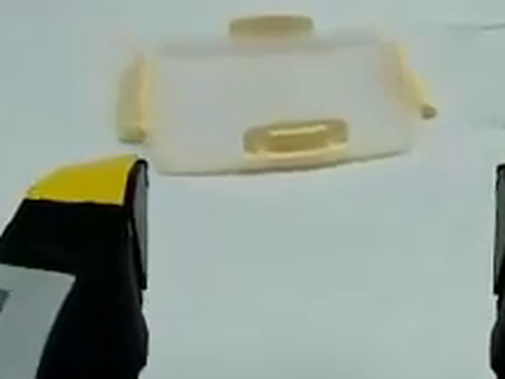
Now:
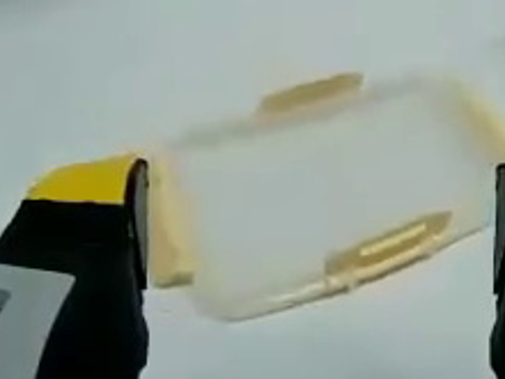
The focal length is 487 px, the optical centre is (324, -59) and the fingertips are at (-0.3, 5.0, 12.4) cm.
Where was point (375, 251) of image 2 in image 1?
[282, 135]
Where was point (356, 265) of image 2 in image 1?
[269, 147]
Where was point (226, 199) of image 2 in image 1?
[187, 89]
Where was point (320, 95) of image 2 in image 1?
[277, 32]
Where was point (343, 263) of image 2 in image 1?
[256, 140]
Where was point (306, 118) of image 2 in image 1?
[263, 49]
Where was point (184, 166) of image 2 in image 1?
[161, 63]
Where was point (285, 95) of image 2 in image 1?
[248, 23]
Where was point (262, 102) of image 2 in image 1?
[230, 25]
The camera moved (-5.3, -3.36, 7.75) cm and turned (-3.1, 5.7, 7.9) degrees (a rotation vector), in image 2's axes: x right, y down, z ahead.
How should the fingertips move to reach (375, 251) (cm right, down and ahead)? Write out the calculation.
Same point in image 1: (282, 135)
Lens distortion: too large to triangulate
Depth by eye ≈ 17.7 cm
Right of the camera ≈ 2.2 cm
Down from the camera ≈ 13.2 cm
From the fingertips = (right, down, depth) − fingertips = (2.2, 13.2, 17.7) − (-0.3, 5.0, 12.4) = (2.5, 8.2, 5.3) cm
Between the fingers? no
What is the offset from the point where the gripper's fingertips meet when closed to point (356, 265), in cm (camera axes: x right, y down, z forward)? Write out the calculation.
Same point in image 1: (269, 147)
Lens distortion: too large to triangulate
Depth by eye ≈ 17.6 cm
Right of the camera ≈ 1.4 cm
Down from the camera ≈ 13.9 cm
From the fingertips = (right, down, depth) − fingertips = (1.4, 13.9, 17.6) − (-0.3, 5.0, 12.4) = (1.7, 8.9, 5.2) cm
Between the fingers? no
